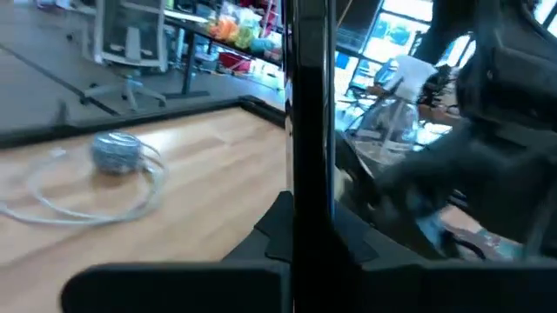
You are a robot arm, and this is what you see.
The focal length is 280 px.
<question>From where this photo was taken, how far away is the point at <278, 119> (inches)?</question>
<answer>That's 29.7 inches.</answer>
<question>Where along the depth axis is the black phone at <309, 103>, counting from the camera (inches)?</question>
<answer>I'd say 2.9 inches.</answer>
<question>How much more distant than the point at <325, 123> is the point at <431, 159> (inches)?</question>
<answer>Depth difference is 7.2 inches.</answer>
